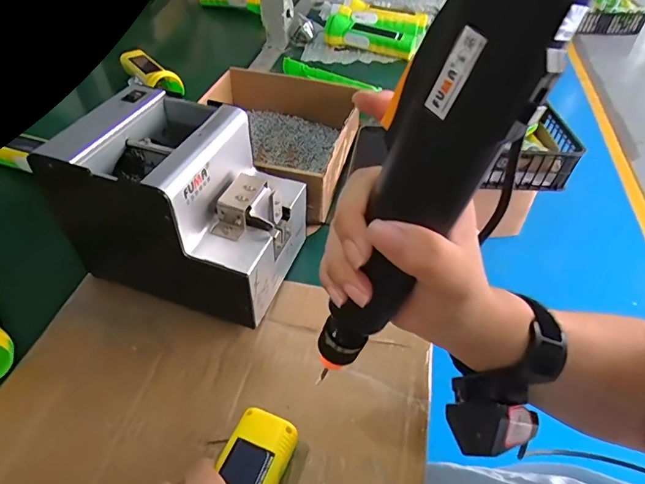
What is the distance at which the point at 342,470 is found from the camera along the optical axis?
0.321 meters

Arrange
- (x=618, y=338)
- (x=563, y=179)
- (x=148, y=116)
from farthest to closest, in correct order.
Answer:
(x=563, y=179)
(x=148, y=116)
(x=618, y=338)

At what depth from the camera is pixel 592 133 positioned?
1928 millimetres

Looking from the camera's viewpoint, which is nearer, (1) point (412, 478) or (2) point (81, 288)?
(1) point (412, 478)

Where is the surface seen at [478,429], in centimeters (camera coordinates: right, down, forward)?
(9.2, 11.1, 26.0)

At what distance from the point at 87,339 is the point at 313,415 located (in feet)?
0.685

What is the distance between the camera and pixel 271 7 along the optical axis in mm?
779

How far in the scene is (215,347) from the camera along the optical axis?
1.252 feet

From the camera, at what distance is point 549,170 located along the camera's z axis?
121.4 centimetres

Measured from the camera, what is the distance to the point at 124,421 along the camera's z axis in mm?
337

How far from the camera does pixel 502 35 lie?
146mm

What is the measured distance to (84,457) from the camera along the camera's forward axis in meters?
0.319

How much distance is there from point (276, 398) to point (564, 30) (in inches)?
12.24

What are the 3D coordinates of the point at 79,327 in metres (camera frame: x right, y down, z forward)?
(-0.218, 0.077, 0.394)

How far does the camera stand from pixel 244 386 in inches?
14.16

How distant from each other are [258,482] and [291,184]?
0.251 meters

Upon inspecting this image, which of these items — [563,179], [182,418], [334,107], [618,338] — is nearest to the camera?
[618,338]

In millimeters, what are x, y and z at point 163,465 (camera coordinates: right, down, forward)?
(-115, 162, 319)

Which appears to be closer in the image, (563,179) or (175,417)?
(175,417)

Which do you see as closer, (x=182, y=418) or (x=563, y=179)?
(x=182, y=418)

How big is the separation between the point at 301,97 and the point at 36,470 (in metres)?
0.500

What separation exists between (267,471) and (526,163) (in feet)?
3.768

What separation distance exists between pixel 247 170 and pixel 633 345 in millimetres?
342
